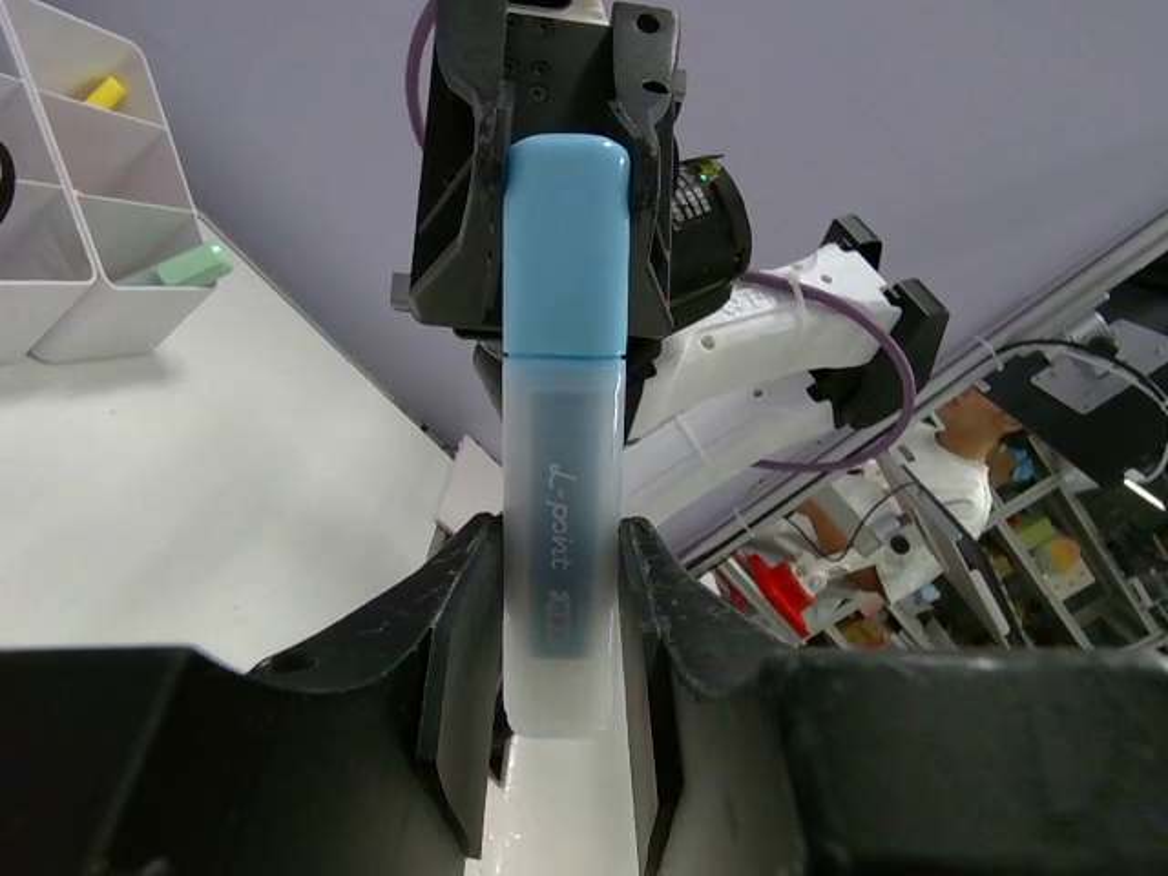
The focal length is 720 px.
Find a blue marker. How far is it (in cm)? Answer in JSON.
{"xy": [566, 201], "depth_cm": 13.4}
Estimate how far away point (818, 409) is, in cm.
48.2
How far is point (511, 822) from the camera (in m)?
0.495
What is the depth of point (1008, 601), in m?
0.733
